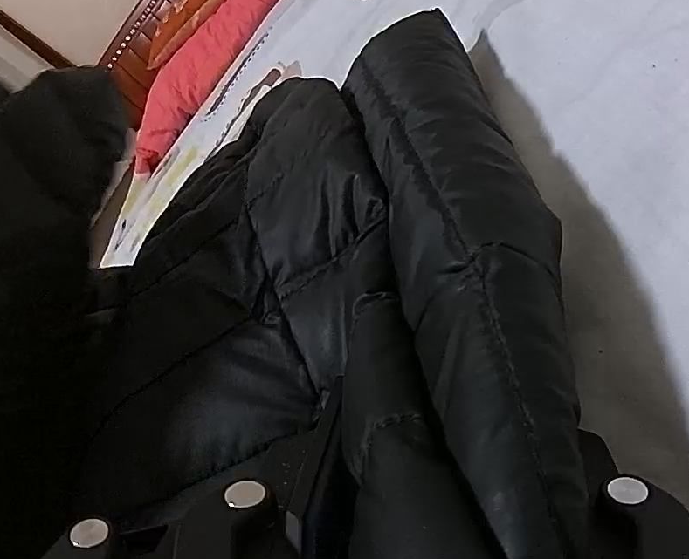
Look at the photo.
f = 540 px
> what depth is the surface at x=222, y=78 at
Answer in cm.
around 124.5cm
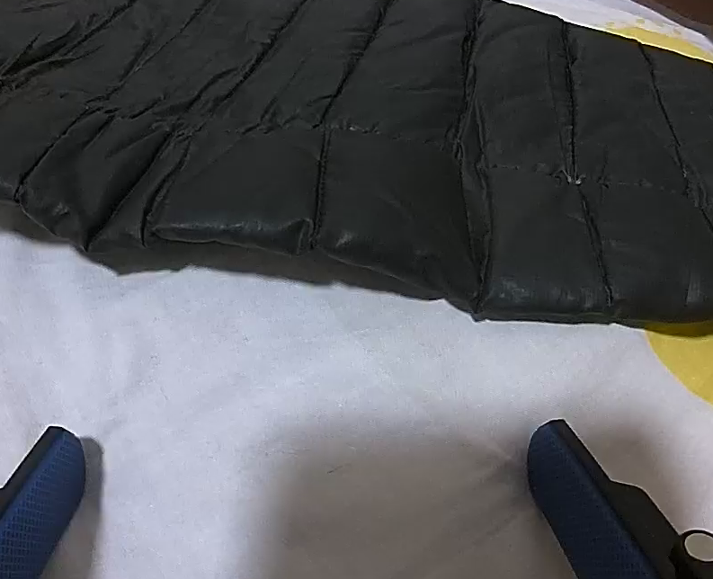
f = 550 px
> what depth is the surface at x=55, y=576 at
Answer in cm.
around 7.9cm
